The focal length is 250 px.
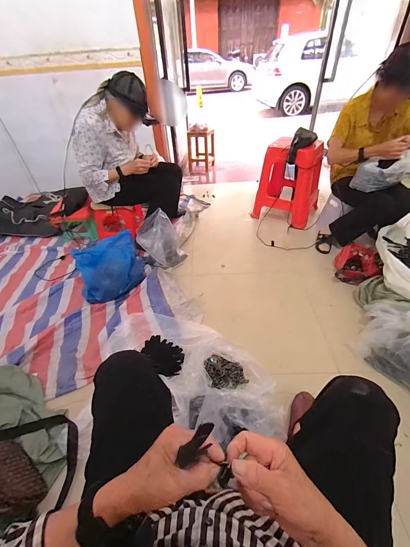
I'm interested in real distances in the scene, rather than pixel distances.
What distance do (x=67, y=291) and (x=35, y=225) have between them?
1260 mm

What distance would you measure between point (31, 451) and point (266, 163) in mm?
1924

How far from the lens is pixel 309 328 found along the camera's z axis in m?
1.149

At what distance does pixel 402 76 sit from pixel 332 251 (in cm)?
88.0

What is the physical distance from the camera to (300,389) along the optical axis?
0.939m

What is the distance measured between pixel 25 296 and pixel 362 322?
1.865 metres

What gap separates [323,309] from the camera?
1205 mm

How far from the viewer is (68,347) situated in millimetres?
1163

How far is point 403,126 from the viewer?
1.403 m

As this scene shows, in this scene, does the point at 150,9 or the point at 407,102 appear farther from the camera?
the point at 150,9

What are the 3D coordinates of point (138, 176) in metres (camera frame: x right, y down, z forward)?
(-0.408, -0.597, 1.555)

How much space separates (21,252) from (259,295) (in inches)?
74.14

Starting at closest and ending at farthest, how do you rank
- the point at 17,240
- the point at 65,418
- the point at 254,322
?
the point at 65,418 → the point at 254,322 → the point at 17,240

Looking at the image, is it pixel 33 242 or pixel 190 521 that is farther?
pixel 33 242

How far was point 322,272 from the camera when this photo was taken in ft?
4.575

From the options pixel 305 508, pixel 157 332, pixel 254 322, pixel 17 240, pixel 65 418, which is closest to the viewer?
pixel 305 508

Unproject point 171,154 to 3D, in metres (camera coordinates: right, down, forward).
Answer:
(-0.342, -1.230, 2.610)

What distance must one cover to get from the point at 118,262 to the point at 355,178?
1.371 metres

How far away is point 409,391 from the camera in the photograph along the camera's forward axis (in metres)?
0.880

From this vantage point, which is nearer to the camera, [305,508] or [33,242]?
[305,508]

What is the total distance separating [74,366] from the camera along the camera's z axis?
3.518ft

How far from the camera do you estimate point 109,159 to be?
1.434 metres

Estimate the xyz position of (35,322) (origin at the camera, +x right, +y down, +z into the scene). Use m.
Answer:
(-0.885, 0.255, 1.302)
